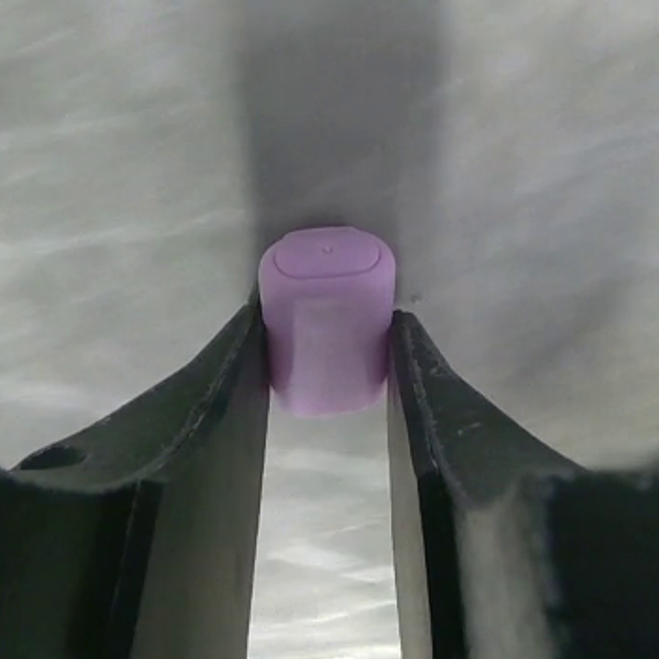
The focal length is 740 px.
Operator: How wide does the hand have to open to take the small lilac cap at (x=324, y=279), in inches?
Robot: 0.9 inches
